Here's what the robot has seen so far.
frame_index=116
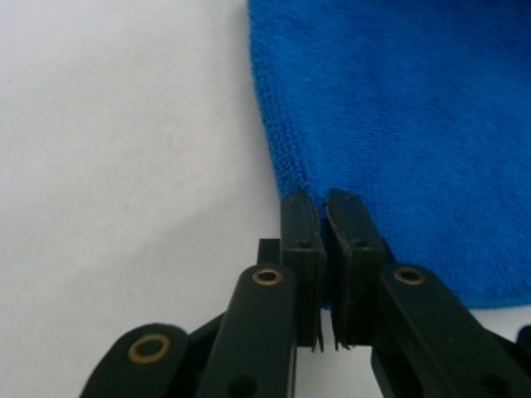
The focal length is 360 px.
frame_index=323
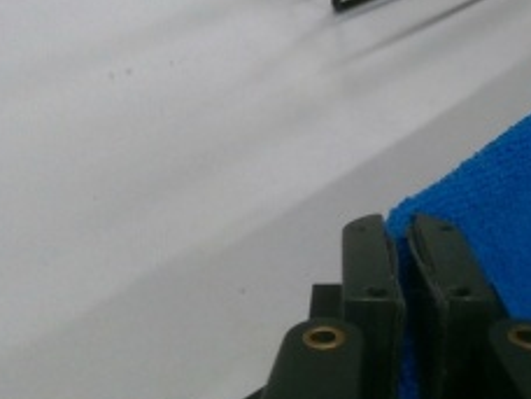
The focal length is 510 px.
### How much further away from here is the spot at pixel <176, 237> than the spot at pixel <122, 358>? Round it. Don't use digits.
Two centimetres.

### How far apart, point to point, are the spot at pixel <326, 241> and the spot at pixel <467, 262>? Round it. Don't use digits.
Eight centimetres.

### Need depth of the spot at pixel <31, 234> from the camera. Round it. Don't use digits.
Fifteen centimetres.

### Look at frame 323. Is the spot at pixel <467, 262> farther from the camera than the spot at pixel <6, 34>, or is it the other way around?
The spot at pixel <6, 34>.

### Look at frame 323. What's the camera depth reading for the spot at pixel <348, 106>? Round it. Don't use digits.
Nineteen centimetres.

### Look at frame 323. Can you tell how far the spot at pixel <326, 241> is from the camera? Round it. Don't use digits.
Sixteen centimetres.

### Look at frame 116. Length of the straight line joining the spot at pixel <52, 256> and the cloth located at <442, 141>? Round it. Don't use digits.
Fourteen centimetres.

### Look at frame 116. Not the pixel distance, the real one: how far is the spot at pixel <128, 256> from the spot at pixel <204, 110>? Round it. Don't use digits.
Six centimetres.

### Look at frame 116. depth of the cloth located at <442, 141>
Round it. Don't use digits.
Thirteen centimetres.

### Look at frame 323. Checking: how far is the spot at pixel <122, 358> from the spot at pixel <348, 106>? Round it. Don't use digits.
Twelve centimetres.

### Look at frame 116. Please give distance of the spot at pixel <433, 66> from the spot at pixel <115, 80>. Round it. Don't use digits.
Thirteen centimetres.

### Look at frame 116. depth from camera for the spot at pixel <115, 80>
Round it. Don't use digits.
Thirteen centimetres.

